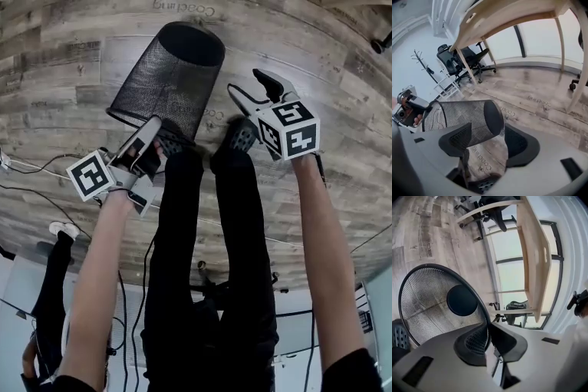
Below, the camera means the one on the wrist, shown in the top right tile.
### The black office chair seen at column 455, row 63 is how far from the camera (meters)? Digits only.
1.203

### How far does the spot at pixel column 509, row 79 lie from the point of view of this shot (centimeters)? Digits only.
75.5

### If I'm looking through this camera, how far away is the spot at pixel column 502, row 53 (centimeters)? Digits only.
125.8

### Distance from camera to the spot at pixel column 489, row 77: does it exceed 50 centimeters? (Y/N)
Y

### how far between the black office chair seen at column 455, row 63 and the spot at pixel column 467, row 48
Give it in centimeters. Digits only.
49.1

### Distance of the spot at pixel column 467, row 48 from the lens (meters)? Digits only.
1.100

